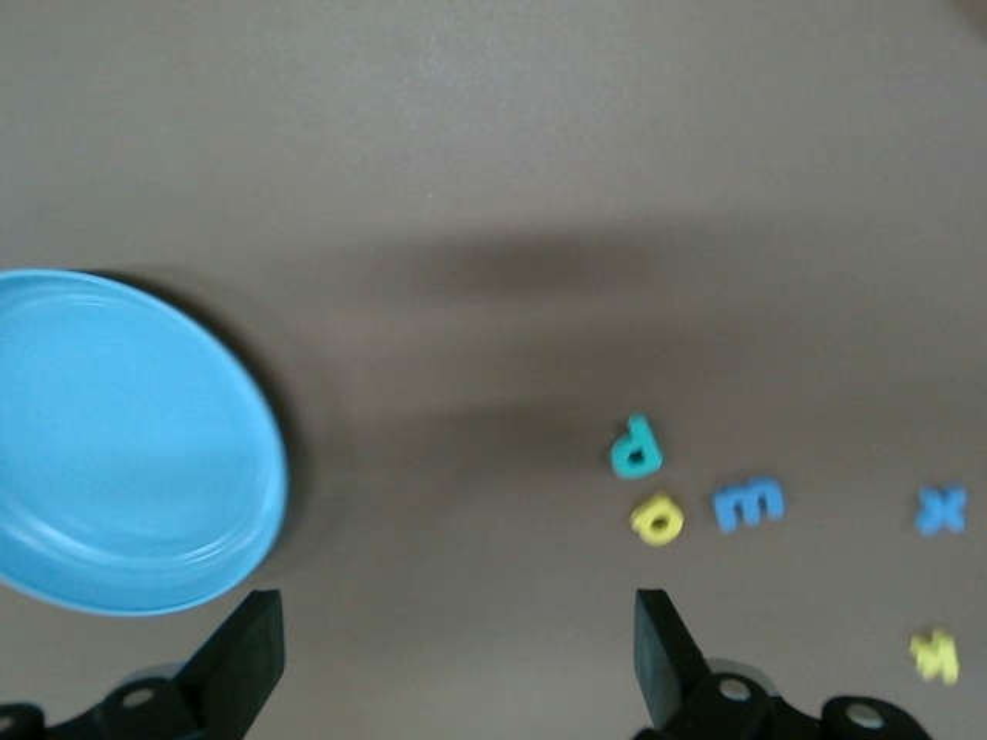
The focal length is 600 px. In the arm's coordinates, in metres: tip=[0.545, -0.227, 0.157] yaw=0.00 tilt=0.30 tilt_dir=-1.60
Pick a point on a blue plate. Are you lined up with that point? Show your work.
Blue plate: pixel (124, 447)
Going straight down, the gripper lands at: (480, 379)
Offset right in the image: about -0.195 m
Offset up in the image: about -0.034 m
Image right, in the arm's axes = (cos(yaw), sin(yaw)) = (cos(0.00), sin(0.00)) = (1.000, 0.000)
Image up, in the arm's axes = (-sin(yaw), cos(yaw)) = (0.000, 1.000)
Move = offset right * image right + offset up * image up = -0.195 * (1.000, 0.000) + (-0.034) * (0.000, 1.000) = (-0.195, -0.034) m
New position = tip + move = (0.545, -0.227) + (-0.195, -0.034) = (0.350, -0.261) m
Distance to move = sqrt((-0.195)^2 + (-0.034)^2) = 0.198 m
Lined up (within 0.02 m)? 0.198 >= 0.02, so no
